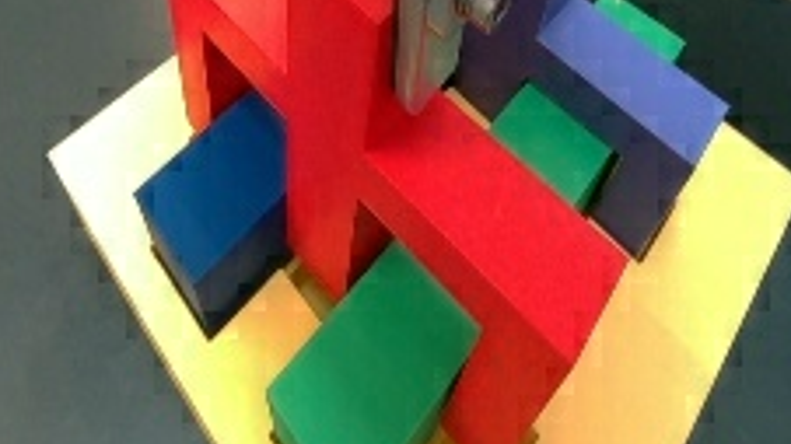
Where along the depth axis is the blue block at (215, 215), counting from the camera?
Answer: 7.3 inches or so.
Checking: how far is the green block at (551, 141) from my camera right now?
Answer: Around 8.0 inches.
